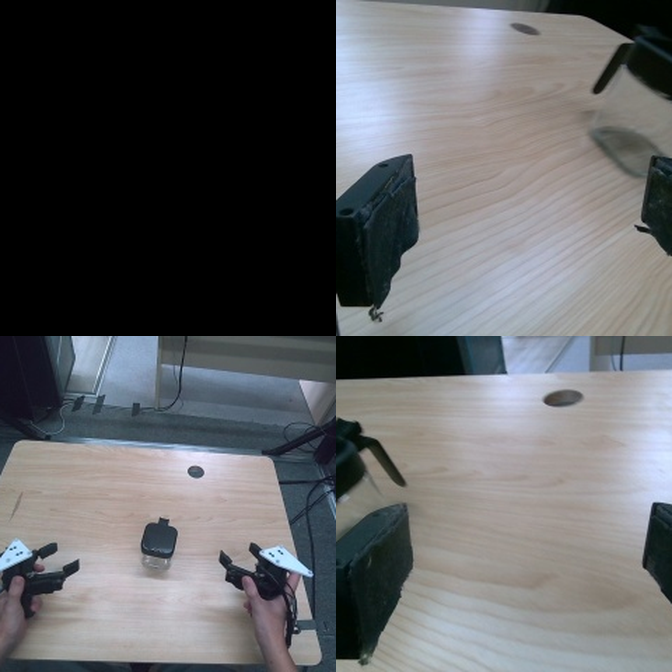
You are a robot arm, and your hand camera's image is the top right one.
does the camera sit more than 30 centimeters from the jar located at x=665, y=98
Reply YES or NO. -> NO
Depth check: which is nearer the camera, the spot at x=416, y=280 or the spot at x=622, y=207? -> spot at x=416, y=280
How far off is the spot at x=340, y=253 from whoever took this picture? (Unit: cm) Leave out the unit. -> 6.6
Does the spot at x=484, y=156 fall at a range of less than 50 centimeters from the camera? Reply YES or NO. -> YES
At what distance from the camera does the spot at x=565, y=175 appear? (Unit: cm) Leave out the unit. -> 22.2
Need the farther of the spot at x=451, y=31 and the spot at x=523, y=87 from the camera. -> spot at x=451, y=31
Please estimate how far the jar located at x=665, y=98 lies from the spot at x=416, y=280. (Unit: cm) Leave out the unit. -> 19.6
